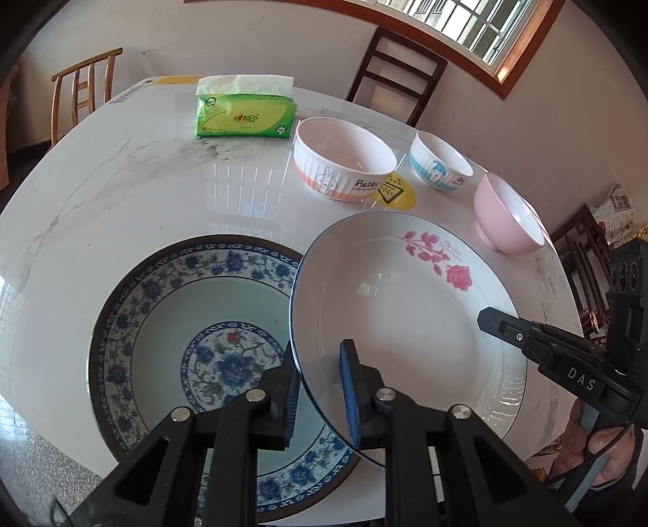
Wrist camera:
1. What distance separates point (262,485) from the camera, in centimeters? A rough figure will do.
11 centimeters
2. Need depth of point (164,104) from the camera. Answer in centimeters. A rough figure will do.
30 centimeters
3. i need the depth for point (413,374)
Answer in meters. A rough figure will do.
0.14 meters
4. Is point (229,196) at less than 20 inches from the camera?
Yes
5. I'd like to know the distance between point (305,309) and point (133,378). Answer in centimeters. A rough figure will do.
13 centimeters
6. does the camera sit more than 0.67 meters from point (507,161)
Yes
